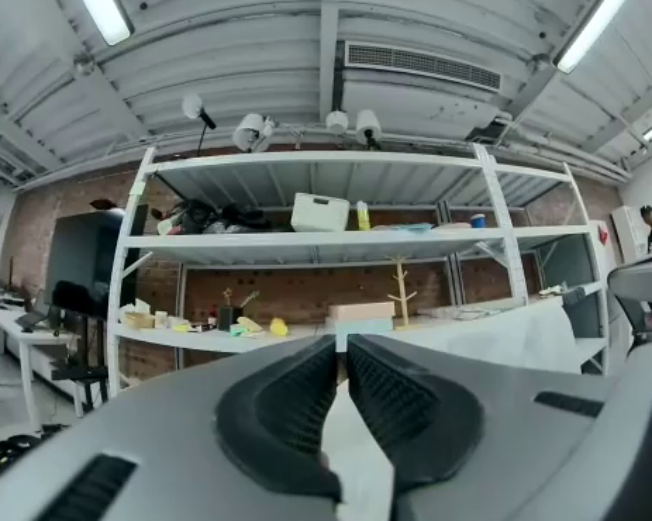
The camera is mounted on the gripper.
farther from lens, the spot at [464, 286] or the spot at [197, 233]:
spot at [464, 286]
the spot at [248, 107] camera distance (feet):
5.3
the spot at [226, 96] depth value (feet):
4.8
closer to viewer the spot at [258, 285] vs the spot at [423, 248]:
spot at [423, 248]
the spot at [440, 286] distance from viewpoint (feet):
4.8
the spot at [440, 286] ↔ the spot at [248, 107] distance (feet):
7.4
